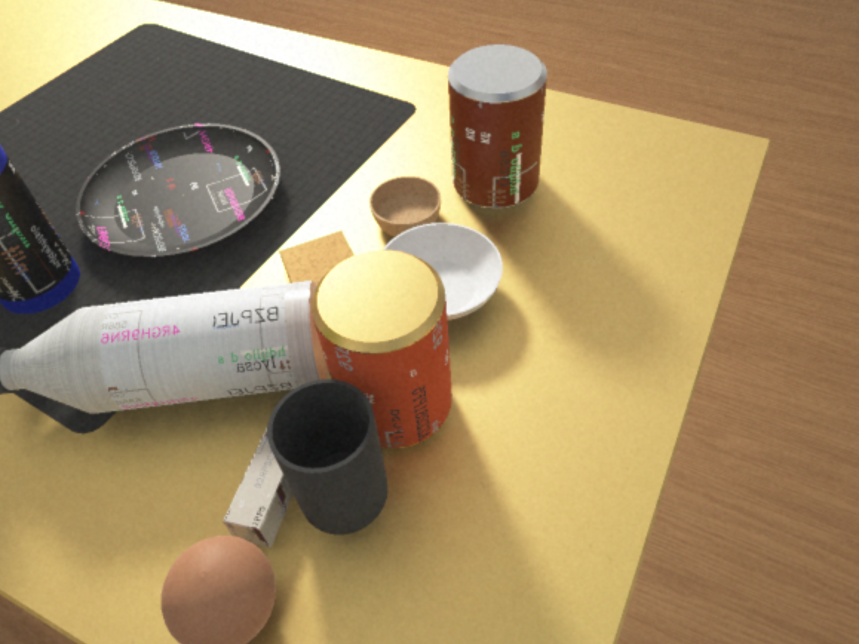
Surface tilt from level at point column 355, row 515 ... 89 degrees
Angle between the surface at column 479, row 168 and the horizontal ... 90 degrees
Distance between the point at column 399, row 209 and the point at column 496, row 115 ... 120 mm
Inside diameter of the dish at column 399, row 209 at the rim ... 55 mm
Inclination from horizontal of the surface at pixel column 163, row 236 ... 0 degrees
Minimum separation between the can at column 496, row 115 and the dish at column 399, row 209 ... 19 mm
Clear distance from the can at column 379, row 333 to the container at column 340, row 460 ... 5 mm
